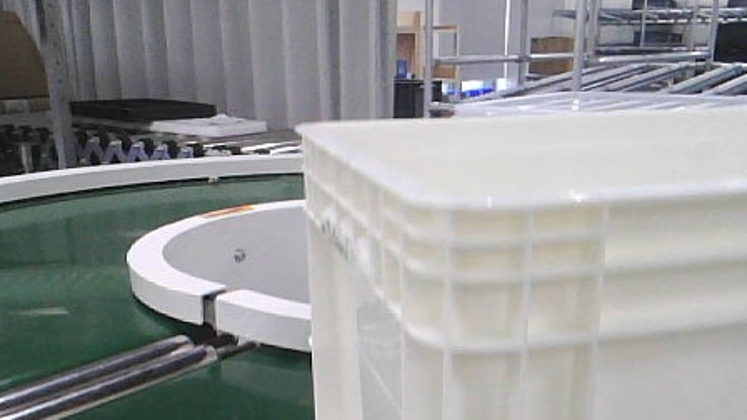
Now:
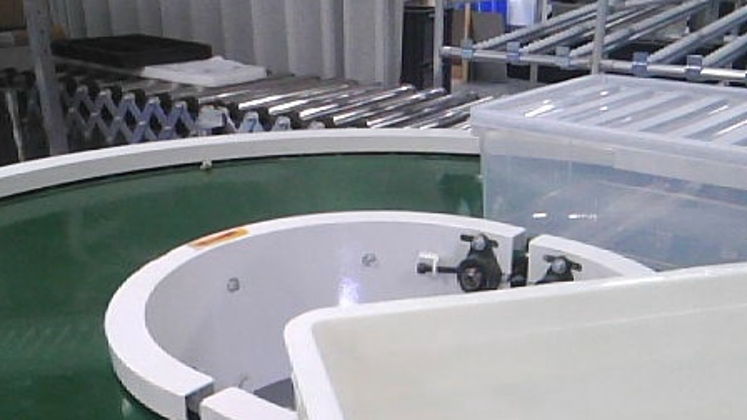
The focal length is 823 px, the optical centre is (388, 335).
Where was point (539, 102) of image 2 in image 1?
[517, 103]
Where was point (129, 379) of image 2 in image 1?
[147, 290]
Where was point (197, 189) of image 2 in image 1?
[207, 198]
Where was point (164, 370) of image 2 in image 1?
[181, 282]
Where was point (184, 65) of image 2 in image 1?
[190, 120]
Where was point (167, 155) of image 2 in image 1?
[175, 170]
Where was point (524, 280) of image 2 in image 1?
hidden
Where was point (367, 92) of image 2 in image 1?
hidden
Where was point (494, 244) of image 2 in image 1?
hidden
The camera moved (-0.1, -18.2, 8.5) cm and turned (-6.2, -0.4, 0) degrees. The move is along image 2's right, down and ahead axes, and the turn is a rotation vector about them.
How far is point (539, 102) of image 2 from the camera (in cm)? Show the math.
Match in image 1: (517, 103)
Lens distortion: small
Corrected for the turn = (517, 103) rotated by (6.2, 0.4, 0) degrees = (528, 3)
Shift in y = 3 − 102 = -99 px
Pixels from centre = 3 − 335 = -332 px
Depth = (focal length × move down − pixels from centre × move ahead) / shift = (823 × (-18.2) − (-332) × 8.5) / (-99) = (-14978.6 − (-2822)) / (-99) = -12156.6 / (-99) = 122.8 cm
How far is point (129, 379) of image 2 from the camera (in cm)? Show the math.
Match in image 1: (147, 290)
Lens distortion: small
Corrected for the turn = (147, 290) rotated by (6.2, 0.4, 0) degrees = (150, 200)
Shift in y = 200 − 379 = -179 px
Pixels from centre = 200 − 335 = -135 px
Depth = (focal length × move down − pixels from centre × move ahead) / shift = (823 × (-18.2) − (-135) × 8.5) / (-179) = (-14978.6 − (-1147.5)) / (-179) = -13831.1 / (-179) = 77.3 cm
